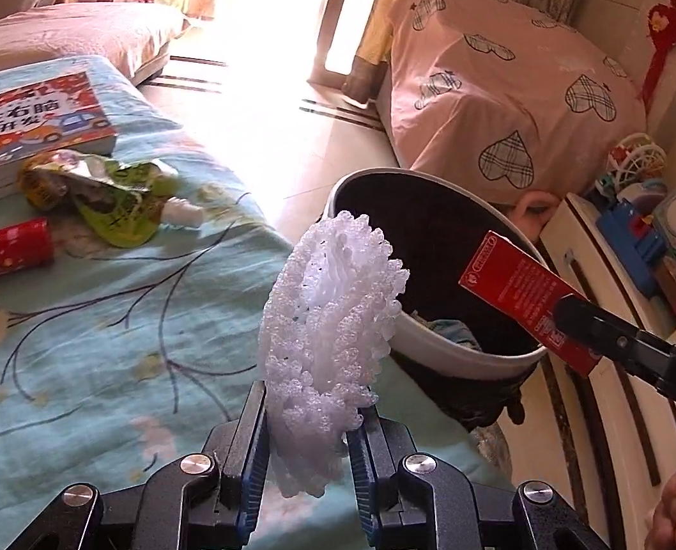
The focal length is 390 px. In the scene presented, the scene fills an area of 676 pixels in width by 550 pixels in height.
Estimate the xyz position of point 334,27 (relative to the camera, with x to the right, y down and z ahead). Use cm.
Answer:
(0.8, -136.3, 186.7)

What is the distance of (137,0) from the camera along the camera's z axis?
7.323 ft

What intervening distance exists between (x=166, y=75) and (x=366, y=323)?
2115 millimetres

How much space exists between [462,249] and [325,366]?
1.025ft

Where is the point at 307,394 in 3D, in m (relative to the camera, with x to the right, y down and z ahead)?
(-0.007, 0.030, 0.097)

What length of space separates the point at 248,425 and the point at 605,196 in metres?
1.382

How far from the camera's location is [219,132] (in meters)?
1.397

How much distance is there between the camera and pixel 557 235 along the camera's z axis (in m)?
1.169

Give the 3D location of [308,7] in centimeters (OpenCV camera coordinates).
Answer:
(-19.0, -213.5, 262.8)

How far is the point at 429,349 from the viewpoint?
21.5cm

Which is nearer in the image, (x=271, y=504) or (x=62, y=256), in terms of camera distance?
(x=271, y=504)

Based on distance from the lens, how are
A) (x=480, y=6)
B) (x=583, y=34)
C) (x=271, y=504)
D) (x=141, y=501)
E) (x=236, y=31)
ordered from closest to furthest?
1. (x=141, y=501)
2. (x=271, y=504)
3. (x=480, y=6)
4. (x=583, y=34)
5. (x=236, y=31)

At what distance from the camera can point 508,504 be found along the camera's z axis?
69 millimetres

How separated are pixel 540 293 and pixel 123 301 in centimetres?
22.6

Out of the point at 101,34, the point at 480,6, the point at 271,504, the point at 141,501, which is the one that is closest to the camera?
the point at 141,501

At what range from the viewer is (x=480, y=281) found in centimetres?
19.0

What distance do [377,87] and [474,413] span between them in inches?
77.51

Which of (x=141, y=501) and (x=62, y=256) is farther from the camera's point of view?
(x=62, y=256)

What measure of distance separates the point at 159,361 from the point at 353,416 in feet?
0.442

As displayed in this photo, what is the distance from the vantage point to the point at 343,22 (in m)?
1.859

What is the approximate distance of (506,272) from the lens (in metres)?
0.184

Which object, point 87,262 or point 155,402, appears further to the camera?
point 87,262

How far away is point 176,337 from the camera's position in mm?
201
